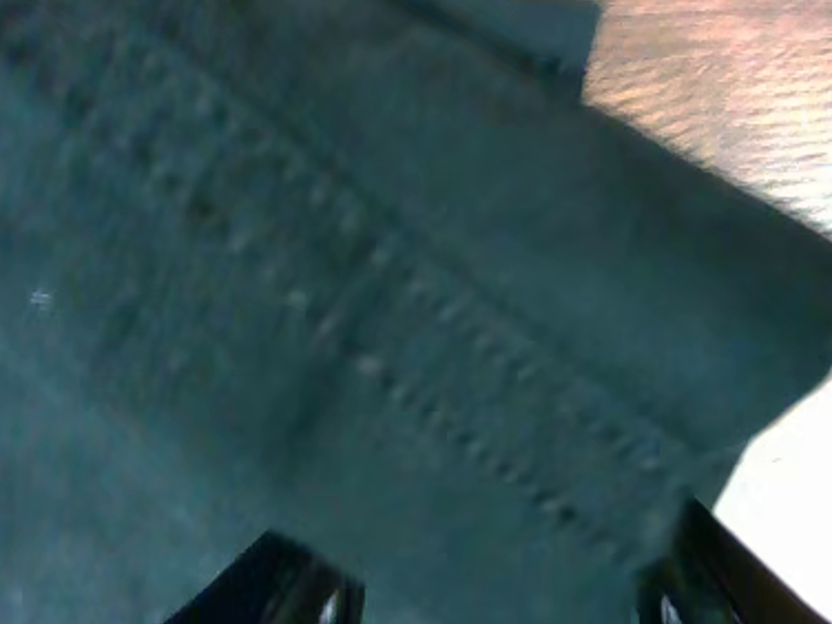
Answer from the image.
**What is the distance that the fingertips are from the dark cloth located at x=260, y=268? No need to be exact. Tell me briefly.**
Right now, the dark cloth located at x=260, y=268 is 0.04 m from the gripper tips.

